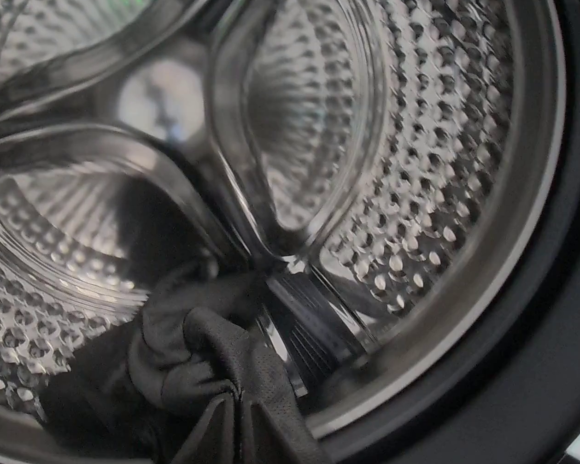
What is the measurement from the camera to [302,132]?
11.40 inches

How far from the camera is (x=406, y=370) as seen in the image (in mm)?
106

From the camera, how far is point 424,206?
237mm

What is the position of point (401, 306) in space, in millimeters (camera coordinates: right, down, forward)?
(108, 66, 218)

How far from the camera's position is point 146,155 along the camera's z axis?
0.19 metres

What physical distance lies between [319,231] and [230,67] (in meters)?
0.23

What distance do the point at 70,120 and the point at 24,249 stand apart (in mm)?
164

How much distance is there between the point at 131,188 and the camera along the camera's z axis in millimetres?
208

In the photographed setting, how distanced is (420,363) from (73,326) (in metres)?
0.31

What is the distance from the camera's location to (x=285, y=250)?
329mm

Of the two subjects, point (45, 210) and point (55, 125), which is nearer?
point (55, 125)

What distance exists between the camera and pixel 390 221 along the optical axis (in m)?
0.27

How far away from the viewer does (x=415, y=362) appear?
0.349 ft

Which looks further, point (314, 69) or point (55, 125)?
point (314, 69)

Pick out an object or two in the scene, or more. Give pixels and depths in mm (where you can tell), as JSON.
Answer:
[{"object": "black garment", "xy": [194, 351]}, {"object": "steel drum", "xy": [306, 102], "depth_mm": 277}]

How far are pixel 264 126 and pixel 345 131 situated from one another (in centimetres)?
11.3

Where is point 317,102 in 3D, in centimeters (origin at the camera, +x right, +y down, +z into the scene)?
(3.9, -15.8, 28.4)

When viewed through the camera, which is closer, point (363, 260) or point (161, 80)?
point (161, 80)
